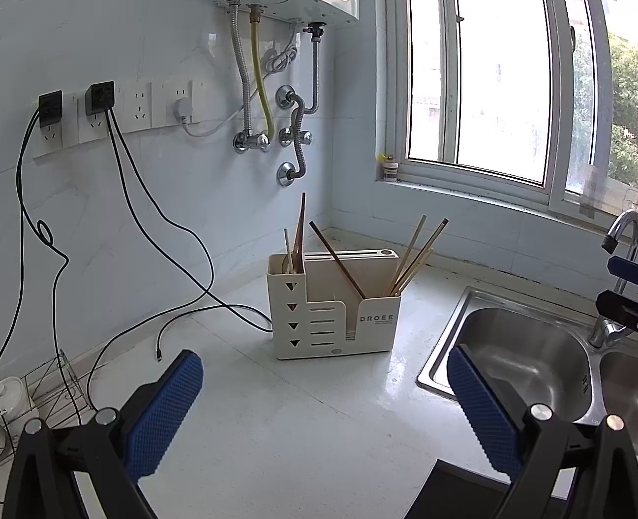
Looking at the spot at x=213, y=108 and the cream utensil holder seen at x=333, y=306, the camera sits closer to the cream utensil holder seen at x=333, y=306.
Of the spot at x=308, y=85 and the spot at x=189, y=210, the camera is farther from the spot at x=308, y=85.
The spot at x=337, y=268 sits 19.2 inches from the camera.
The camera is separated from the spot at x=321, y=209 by 37.8 inches.
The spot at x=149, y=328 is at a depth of 21.6 inches.
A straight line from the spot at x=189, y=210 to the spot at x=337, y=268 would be 13.1 inches long.
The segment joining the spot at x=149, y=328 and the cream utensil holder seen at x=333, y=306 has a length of 15.5 inches.
